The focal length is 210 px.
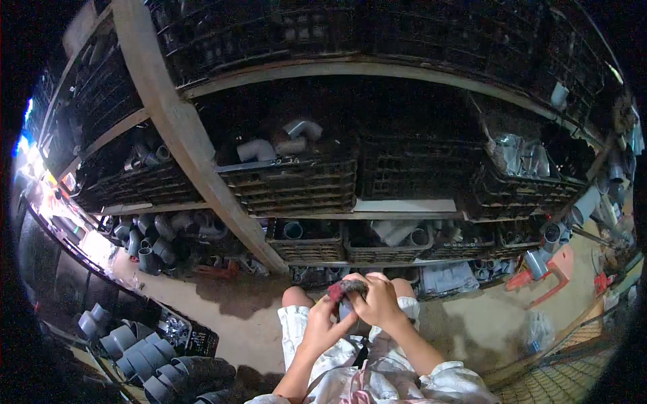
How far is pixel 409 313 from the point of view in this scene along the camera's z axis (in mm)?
527

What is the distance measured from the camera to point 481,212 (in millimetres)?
473

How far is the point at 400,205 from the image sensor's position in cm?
54.4

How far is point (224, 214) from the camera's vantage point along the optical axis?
0.588m

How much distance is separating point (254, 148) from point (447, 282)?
96.1 cm

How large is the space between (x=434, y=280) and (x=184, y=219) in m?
1.122

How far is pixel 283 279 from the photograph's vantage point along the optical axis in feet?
3.202

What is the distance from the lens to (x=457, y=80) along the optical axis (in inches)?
9.41

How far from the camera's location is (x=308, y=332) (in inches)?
11.54

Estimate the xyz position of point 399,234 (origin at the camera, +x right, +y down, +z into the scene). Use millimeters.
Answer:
(222, 110, 669)

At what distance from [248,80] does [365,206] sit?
414mm

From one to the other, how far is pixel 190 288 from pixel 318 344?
1255mm

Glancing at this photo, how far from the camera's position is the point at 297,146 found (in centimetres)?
44.8

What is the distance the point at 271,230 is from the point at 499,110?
0.818m

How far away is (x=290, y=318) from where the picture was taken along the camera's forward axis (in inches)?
21.47

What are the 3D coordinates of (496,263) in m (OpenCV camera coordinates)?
(0.863, 0.325, 0.814)

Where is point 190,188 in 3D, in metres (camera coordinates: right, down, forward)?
(-0.405, -0.039, 0.484)

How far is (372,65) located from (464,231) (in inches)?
29.84
